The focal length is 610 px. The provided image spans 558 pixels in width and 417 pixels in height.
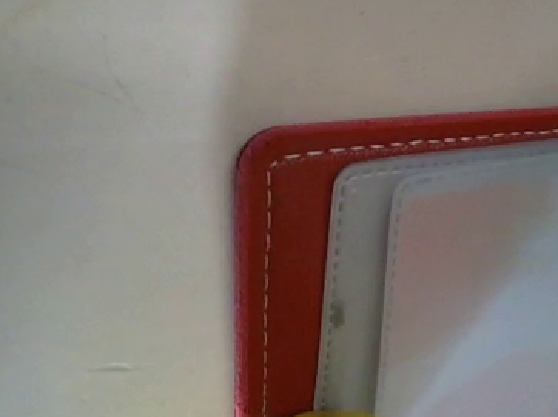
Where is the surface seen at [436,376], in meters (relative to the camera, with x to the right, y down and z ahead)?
(0.026, 0.028, 0.099)

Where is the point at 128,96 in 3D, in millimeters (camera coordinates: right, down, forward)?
(-15, -12, 64)

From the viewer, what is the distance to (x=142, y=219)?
0.231 ft

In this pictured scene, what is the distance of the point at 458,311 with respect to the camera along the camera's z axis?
9.6cm

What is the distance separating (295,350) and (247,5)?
46mm

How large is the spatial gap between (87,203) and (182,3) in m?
0.02

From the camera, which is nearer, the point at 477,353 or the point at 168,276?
the point at 168,276

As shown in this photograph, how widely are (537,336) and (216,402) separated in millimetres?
61

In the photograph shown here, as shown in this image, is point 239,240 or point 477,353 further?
point 477,353

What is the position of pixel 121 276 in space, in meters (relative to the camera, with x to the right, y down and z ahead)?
(-0.018, 0.008, 0.072)

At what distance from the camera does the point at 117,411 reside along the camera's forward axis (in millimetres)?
80

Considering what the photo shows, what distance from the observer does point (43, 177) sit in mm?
64

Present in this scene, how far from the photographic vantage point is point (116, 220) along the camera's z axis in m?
0.07

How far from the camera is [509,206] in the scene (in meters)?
0.09

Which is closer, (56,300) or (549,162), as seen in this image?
(56,300)

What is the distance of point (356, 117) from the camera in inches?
3.06

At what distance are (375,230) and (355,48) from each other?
0.081 ft

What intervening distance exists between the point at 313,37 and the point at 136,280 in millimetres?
35

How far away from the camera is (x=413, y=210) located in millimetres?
84

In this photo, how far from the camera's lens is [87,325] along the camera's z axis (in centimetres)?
7.3

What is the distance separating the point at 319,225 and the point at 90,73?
0.03 meters
